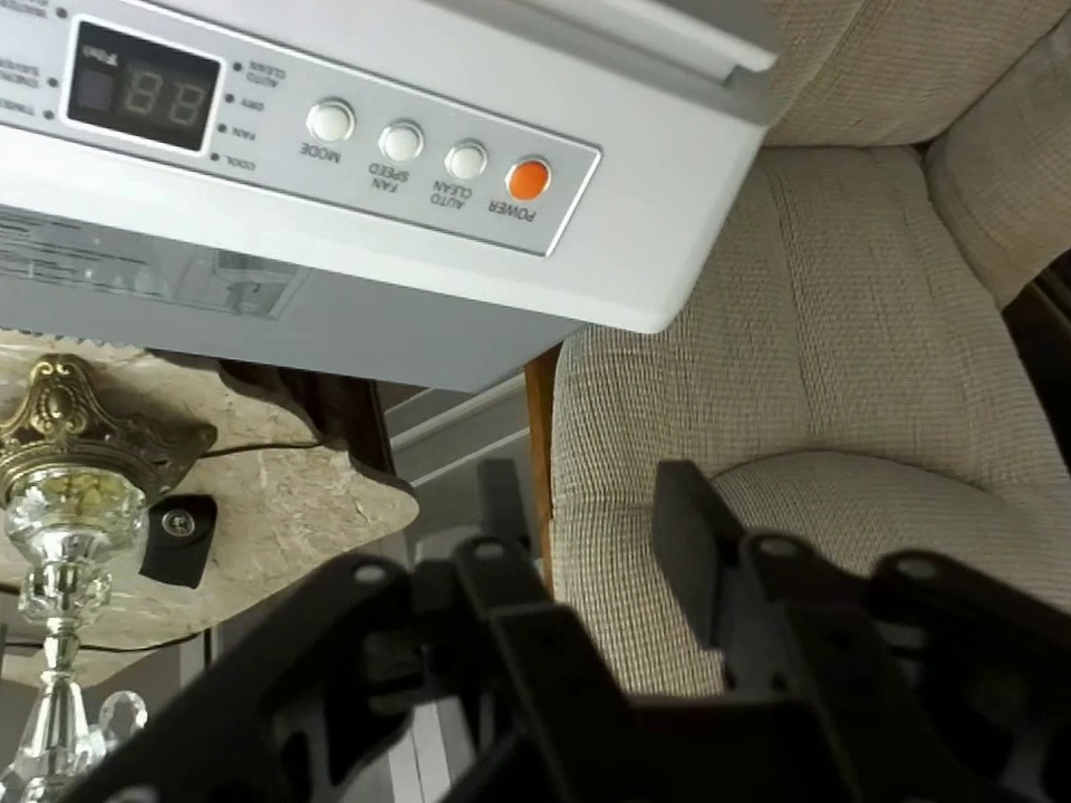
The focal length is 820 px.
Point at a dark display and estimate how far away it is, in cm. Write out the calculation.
Position in the image: (144, 85)
Opposite edges: (127, 133), (152, 43)
Size in the image = √((152 - 127)² + (133 - 43)²) = 93 px
Real size ≈ 2.8 cm
Depth = focal length · real size / size in the image = 820 · 2.8 / 93 = 24.7 cm
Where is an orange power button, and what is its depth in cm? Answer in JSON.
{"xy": [531, 171], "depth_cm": 29.9}
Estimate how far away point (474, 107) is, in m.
0.279
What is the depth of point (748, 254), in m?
0.787
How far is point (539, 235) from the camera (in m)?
0.321
